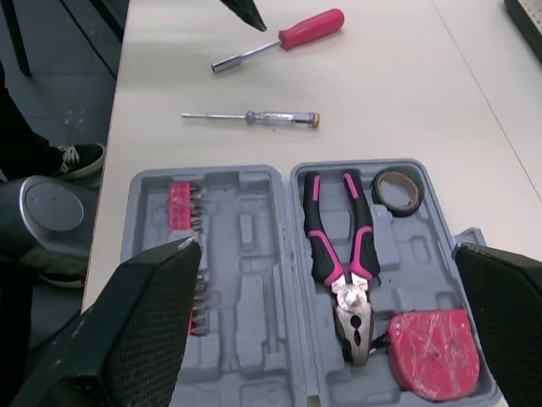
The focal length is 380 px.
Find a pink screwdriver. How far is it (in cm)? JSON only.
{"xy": [327, 22], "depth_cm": 42.2}
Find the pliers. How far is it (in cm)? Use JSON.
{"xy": [353, 314], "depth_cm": 25.8}
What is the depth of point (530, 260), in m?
0.078
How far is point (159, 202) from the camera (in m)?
0.288
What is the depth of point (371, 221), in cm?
29.4
